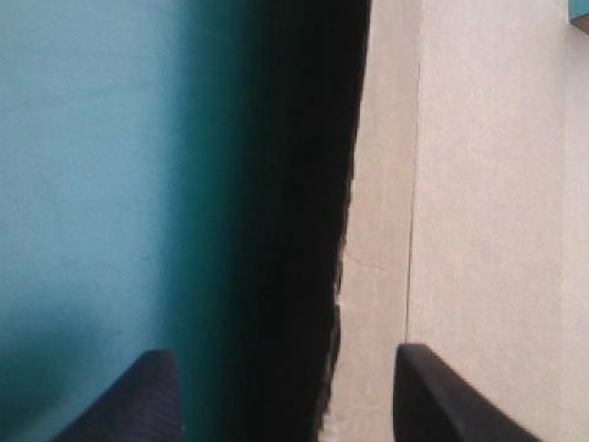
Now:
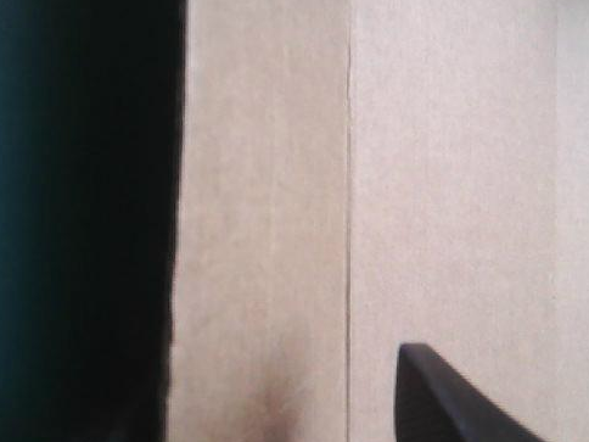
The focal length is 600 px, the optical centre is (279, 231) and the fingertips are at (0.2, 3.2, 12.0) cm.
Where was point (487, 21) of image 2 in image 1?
[513, 66]
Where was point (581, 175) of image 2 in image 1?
[584, 204]
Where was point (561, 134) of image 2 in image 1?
[568, 167]
